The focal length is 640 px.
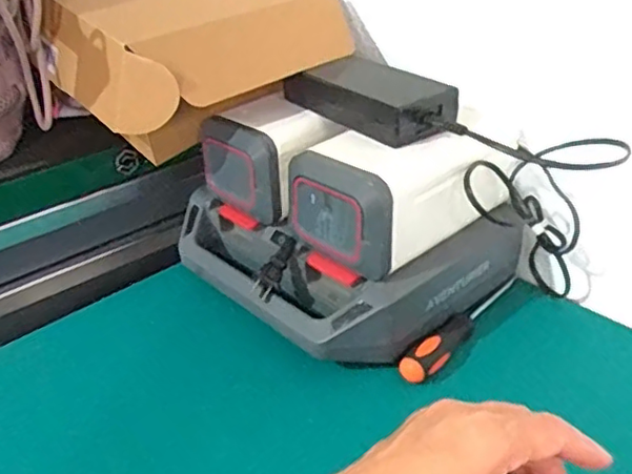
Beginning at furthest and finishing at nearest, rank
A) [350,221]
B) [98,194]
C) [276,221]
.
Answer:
[98,194]
[276,221]
[350,221]

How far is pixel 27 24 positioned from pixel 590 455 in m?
0.596

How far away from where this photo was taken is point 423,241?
1.863 ft

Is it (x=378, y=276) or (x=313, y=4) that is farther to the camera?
(x=313, y=4)

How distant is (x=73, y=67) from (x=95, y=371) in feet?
1.017

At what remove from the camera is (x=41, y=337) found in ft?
1.994

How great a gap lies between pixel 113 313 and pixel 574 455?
0.456 m

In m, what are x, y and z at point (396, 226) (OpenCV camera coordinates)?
(0.063, -0.008, 0.525)

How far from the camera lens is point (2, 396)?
0.584 meters

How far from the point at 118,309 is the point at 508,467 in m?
0.452

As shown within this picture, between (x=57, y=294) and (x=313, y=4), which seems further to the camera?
(x=57, y=294)

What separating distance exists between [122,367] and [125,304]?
65 millimetres

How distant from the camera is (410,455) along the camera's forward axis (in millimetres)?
286

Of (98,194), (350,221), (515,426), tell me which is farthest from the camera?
(98,194)

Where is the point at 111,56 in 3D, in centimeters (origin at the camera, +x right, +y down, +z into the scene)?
(-18.7, -16.7, 57.5)

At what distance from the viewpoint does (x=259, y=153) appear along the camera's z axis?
59.8 centimetres

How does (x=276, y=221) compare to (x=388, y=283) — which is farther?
(x=276, y=221)

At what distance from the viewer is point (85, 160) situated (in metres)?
0.675

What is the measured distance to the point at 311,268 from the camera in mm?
601

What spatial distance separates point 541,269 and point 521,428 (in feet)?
1.261

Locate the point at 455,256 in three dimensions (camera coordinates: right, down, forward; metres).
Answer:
(0.119, 0.017, 0.580)

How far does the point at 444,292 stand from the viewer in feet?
1.893

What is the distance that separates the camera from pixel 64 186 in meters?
0.665
